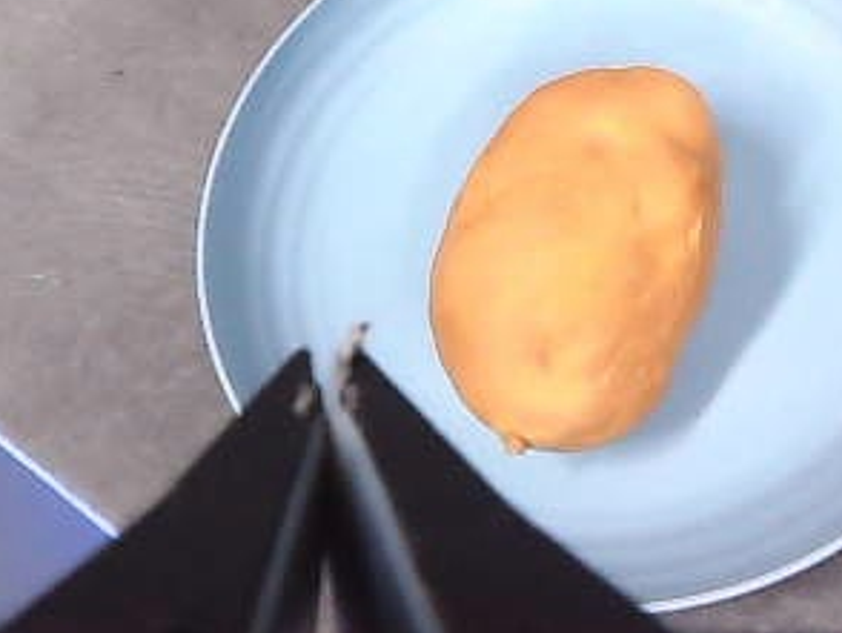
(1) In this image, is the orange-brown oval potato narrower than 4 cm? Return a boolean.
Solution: False
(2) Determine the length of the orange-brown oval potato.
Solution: 9.2 cm.
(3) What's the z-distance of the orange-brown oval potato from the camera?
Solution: 28.0 cm.
